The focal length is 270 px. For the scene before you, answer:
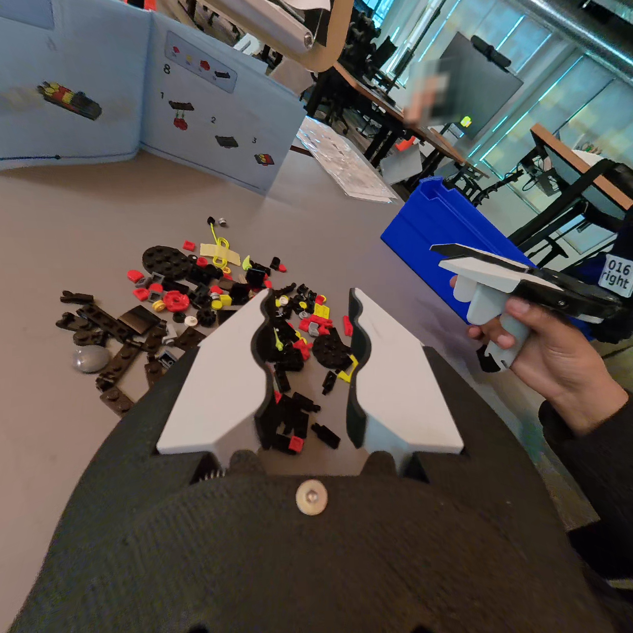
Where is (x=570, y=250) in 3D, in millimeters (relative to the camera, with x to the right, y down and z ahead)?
(4733, -1224, 4941)

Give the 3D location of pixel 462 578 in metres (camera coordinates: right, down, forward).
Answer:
(0.023, 0.040, 0.041)

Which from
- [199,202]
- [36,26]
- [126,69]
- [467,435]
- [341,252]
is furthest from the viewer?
[341,252]

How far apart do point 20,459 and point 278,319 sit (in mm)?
156

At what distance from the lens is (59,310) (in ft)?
0.485

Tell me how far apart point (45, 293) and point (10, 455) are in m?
0.085

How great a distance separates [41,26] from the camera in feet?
0.489

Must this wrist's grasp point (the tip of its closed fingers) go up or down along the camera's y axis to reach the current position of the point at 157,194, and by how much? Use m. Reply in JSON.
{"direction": "up", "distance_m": 0.095}

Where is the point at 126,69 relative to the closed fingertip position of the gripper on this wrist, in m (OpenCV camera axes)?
(-0.141, -0.169, 0.045)

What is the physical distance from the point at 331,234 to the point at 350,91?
7.899 ft

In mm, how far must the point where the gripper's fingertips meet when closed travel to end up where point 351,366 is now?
113

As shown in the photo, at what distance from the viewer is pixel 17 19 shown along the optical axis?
14.1 cm

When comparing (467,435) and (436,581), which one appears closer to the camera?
(436,581)

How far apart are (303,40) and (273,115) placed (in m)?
0.085

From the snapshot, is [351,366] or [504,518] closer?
[504,518]

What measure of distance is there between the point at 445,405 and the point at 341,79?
2.735m

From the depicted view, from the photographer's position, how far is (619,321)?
0.802 ft

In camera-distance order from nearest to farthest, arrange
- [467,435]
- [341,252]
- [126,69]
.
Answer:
[467,435]
[126,69]
[341,252]

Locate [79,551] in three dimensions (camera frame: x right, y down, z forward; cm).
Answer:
(-4.2, 4.1, 4.7)

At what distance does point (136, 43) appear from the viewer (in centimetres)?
19.2

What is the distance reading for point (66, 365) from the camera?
0.445 ft

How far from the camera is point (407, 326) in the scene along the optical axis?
1.108ft

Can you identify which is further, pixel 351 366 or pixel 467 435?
pixel 351 366

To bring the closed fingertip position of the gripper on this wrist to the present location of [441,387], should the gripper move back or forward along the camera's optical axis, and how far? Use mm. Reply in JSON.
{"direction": "back", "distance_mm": 75}

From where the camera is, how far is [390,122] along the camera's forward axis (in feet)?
7.778

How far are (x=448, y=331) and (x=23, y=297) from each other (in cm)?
43.3

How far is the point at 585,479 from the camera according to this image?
28.5 centimetres
